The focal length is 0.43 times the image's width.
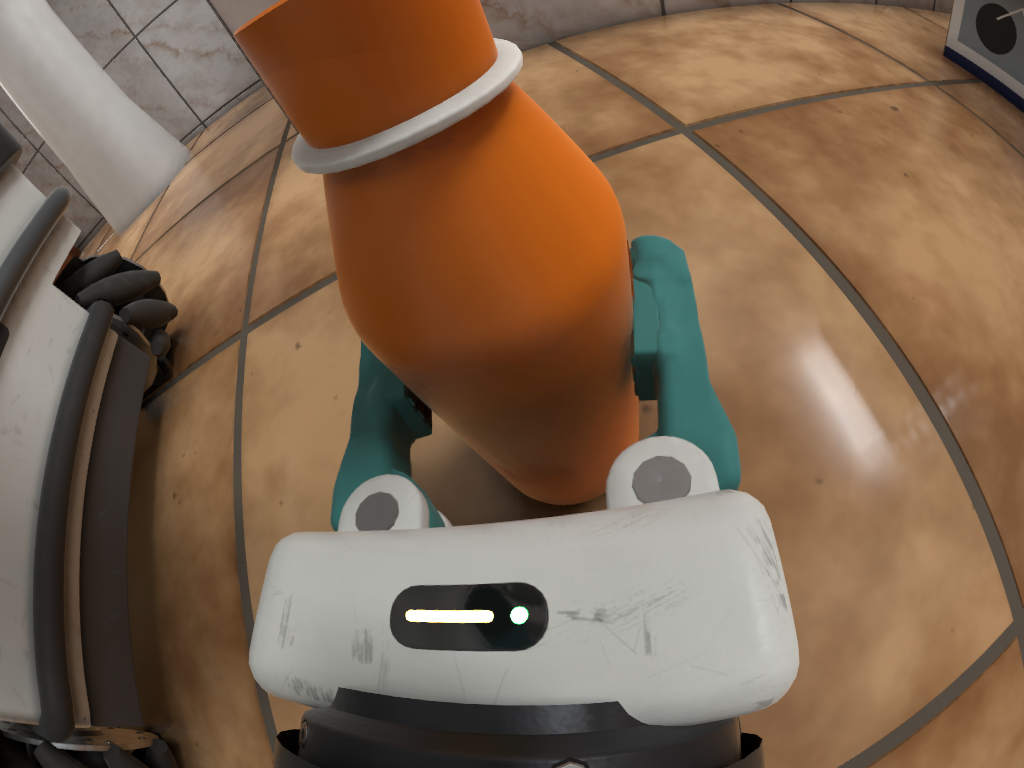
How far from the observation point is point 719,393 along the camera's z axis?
6.14 inches

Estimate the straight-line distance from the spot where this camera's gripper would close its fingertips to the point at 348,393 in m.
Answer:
0.12

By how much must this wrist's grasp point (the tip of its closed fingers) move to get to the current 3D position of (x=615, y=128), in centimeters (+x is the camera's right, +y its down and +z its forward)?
(6.6, -14.5, 12.9)

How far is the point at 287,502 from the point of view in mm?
189

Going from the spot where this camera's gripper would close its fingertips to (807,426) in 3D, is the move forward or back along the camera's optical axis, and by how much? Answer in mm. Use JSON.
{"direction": "forward", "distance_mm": 19}

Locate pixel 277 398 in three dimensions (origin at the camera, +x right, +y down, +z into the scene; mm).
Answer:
(-132, 8, 222)

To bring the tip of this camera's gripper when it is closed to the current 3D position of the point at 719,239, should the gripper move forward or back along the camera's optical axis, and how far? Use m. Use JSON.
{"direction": "forward", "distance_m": 0.067}

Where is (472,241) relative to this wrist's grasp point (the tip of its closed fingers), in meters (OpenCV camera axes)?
(-0.008, 0.006, -0.067)

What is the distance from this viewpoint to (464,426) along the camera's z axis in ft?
0.30

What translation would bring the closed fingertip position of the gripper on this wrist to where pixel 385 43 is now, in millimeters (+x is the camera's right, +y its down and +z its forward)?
(-16, -11, -86)

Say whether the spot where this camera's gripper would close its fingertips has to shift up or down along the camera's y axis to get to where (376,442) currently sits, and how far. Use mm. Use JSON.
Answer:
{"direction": "down", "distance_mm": 37}

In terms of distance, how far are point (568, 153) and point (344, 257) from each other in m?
0.04

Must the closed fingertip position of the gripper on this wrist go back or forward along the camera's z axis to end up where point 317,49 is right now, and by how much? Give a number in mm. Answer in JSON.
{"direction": "back", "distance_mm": 88}

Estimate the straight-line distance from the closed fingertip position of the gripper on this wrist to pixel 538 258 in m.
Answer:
0.06

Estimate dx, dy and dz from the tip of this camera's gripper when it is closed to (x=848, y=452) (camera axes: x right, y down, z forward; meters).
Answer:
(0.124, 0.050, 0.009)

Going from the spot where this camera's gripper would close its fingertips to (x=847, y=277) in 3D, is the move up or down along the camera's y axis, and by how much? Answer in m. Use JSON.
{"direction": "up", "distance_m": 0.026}

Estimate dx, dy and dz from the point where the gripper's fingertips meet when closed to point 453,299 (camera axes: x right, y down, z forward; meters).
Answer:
(-0.011, 0.013, -0.062)

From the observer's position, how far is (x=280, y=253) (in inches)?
11.54

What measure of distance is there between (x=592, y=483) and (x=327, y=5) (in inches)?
5.22

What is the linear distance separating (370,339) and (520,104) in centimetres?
4.3
